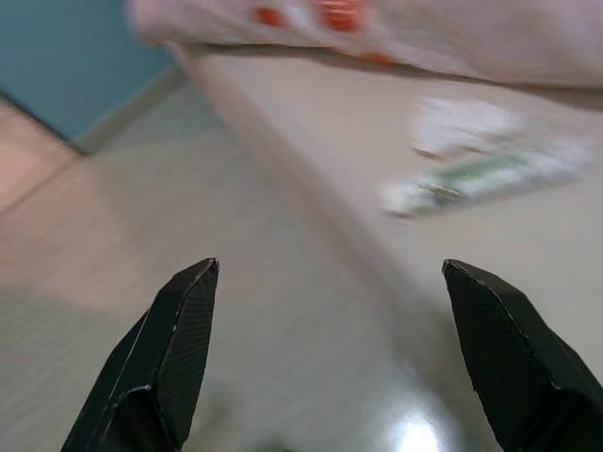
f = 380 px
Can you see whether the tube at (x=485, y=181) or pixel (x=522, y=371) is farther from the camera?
The tube at (x=485, y=181)
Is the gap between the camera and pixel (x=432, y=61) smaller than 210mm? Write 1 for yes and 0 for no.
0
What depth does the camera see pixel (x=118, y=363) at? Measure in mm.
69mm
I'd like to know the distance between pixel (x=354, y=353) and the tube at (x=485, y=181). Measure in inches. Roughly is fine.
23in
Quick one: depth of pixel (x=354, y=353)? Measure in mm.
794mm
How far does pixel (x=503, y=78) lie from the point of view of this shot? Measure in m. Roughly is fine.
0.31m
